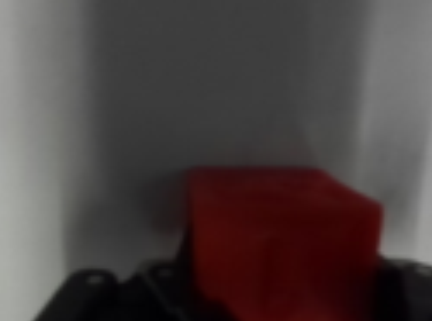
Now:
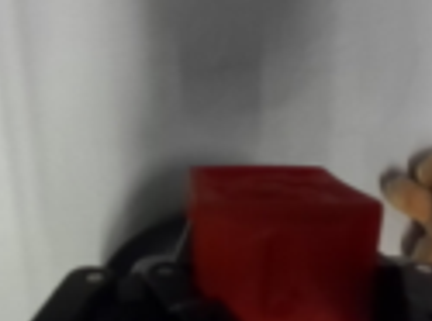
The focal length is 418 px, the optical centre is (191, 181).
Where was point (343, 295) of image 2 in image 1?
moved
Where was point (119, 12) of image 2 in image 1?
[12, 207]
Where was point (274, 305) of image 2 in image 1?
moved
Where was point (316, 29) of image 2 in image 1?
hidden
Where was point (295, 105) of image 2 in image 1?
out of view
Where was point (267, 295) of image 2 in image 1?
moved
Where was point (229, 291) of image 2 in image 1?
moved
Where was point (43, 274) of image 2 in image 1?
out of view
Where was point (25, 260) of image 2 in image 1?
out of view
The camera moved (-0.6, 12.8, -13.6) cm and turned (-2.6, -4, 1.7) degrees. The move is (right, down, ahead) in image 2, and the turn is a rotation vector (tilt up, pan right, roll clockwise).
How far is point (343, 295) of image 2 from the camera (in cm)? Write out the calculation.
Match in image 1: it moved, so can't triangulate
Estimated depth ~ 12.3 cm
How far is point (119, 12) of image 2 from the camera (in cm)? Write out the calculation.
Match in image 1: (12, 207)
Lens distortion: small
Without the rotation = (12, 207) rotated by (2.6, 4, -1.7) degrees = (46, 192)
Shift in y = 192 - 12 = 180 px
Pixels from centre = 192 - 181 = 11 px
Depth = (focal length * move down - pixels from centre * move ahead) / shift = (418 * 12.8 - 11 * (-13.6)) / 180 = (5350.4 - (-149.6)) / 180 = 5500 / 180 = 30.6 cm
